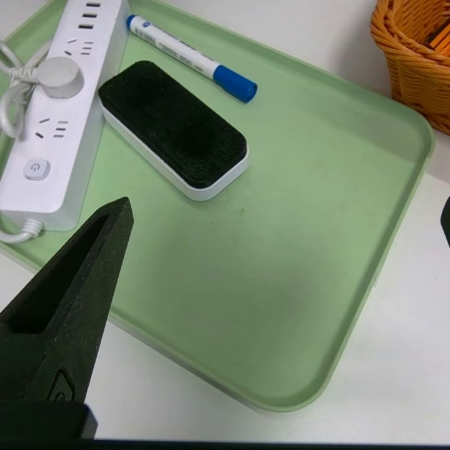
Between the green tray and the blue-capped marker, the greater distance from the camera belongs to the blue-capped marker.
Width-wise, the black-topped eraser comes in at 61 millimetres.
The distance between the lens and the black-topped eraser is 295 millimetres.
